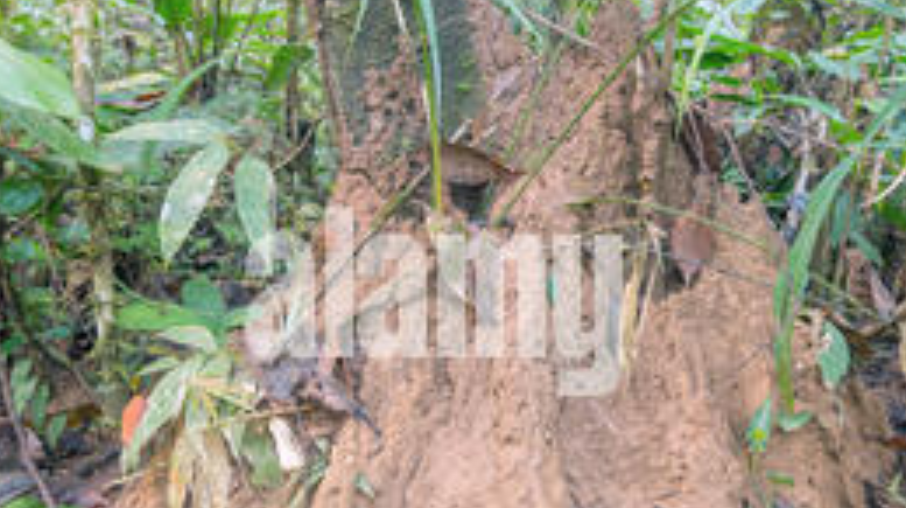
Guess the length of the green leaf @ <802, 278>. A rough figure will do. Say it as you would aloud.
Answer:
thirty centimetres
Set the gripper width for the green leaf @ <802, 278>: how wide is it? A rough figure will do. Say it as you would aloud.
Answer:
three centimetres
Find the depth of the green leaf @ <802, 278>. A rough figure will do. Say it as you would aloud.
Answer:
one hundred twenty-three centimetres
